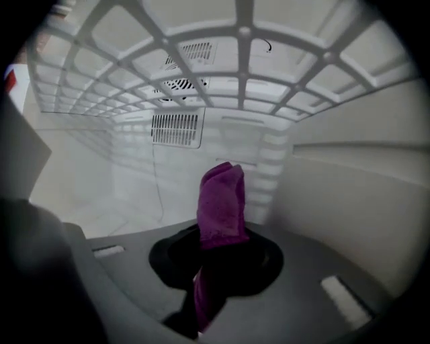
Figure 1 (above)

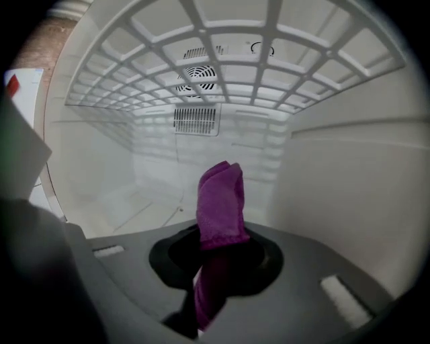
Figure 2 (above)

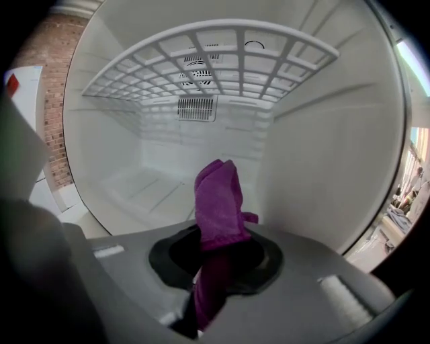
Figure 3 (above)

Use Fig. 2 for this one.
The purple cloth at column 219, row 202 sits 9.1 cm from the camera.
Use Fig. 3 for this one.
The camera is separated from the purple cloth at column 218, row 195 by 9.7 cm.
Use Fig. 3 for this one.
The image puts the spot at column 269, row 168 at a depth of 16.4 cm.
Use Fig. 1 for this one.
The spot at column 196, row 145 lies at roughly 14.2 cm from the camera.
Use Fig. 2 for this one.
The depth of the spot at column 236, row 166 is 11.5 cm.
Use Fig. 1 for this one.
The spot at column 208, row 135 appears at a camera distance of 13.6 cm.
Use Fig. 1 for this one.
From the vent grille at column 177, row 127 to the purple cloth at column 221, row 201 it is 12.5 cm.
